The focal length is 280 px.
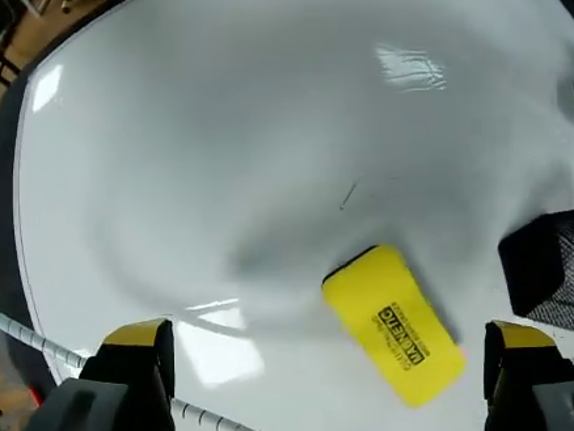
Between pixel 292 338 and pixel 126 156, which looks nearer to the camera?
pixel 292 338

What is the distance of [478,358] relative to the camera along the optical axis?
0.156m

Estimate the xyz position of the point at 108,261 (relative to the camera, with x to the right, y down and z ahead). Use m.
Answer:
(-0.143, 0.036, 0.184)

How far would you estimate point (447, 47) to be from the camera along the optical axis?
186 millimetres

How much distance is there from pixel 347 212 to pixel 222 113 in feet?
0.378

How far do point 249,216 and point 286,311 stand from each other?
0.215 feet

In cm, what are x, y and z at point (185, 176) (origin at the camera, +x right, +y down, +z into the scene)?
(-7.3, -2.7, 18.6)

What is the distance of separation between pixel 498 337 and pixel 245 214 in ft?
0.510

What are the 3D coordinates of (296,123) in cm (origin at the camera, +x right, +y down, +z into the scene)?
(0.6, -6.4, 18.5)

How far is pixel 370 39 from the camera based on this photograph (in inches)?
7.48

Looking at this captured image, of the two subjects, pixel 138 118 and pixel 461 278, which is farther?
pixel 138 118

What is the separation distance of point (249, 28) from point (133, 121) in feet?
0.412

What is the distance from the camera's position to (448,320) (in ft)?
0.534

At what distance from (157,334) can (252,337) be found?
0.100 m

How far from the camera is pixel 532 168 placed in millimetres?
169

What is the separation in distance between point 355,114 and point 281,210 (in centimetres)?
8.6

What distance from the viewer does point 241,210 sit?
18.1cm

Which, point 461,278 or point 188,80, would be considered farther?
point 188,80

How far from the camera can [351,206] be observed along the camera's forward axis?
0.579 ft

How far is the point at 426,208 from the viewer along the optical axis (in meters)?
0.173

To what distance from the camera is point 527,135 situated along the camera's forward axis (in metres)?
0.172
